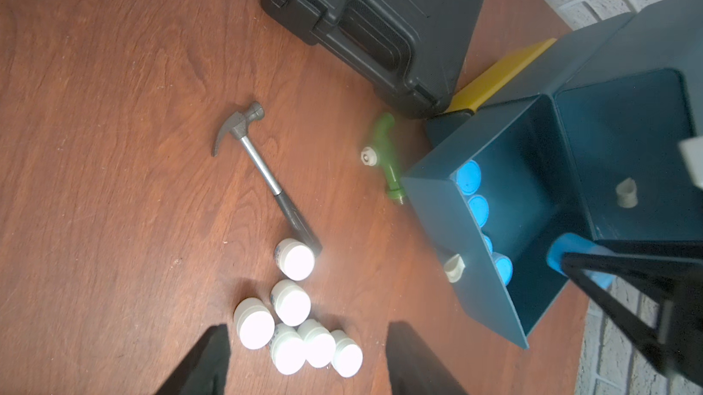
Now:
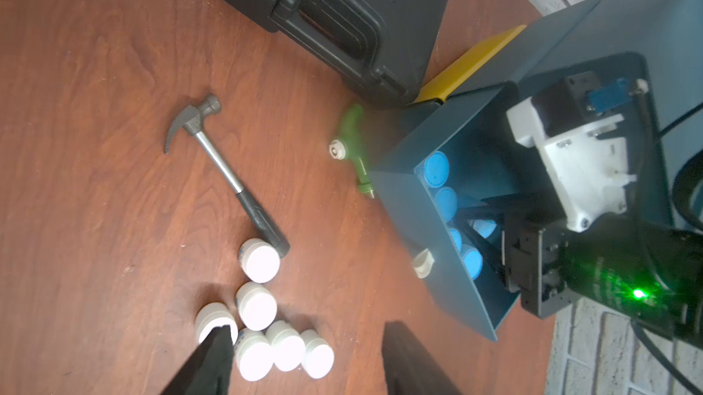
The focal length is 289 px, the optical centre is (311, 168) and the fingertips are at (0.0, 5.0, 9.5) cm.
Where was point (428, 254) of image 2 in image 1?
[459, 259]
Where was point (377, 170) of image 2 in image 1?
[410, 176]
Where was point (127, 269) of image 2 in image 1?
[176, 262]
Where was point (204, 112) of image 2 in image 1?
[249, 118]
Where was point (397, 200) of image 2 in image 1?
[429, 206]
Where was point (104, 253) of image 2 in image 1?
[157, 246]
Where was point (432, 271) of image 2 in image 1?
[463, 276]
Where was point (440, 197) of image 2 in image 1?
[473, 204]
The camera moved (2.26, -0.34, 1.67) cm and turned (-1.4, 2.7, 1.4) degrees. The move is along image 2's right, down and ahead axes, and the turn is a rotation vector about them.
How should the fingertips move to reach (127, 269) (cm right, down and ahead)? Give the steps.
Same point in image 1: (176, 262)
Lens distortion: small
Corrected for the turn = (176, 262) rotated by (1.4, -2.7, -1.4) degrees = (162, 260)
Parallax in x = 162 - 127 = 35 px
Pixels from centre = 162 - 311 = -149 px
Depth = (focal length · move right - pixels from centre · move ahead) / parallax = (289 · 2.26 - (-149) · 1.67) / 35 = (653.14 - (-248.83)) / 35 = 901.97 / 35 = 25.8 cm
Right of the camera ≈ -16.4 cm
Down from the camera ≈ 8.5 cm
Offset = (right, down, depth) - fingertips = (-16.4, 8.5, 25.8) - (0.0, 5.0, 9.5) = (-16.4, 3.5, 16.3) cm
Would closing now pinch that exact spot? no
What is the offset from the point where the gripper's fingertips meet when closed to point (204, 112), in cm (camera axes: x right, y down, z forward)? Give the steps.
Same point in image 1: (249, 118)
Lens distortion: small
Corrected for the turn = (249, 118) rotated by (1.4, -2.7, -1.4) degrees = (233, 112)
Parallax in x = 233 - 204 = 29 px
Pixels from centre = 233 - 311 = -78 px
Depth = (focal length · move right - pixels from centre · move ahead) / parallax = (289 · 2.26 - (-78) · 1.67) / 29 = (653.14 - (-130.26)) / 29 = 783.4 / 29 = 27.0 cm
Right of the camera ≈ -9.9 cm
Down from the camera ≈ -4.9 cm
Offset = (right, down, depth) - fingertips = (-9.9, -4.9, 27.0) - (0.0, 5.0, 9.5) = (-9.9, -9.9, 17.5) cm
Would closing now pinch that exact spot? no
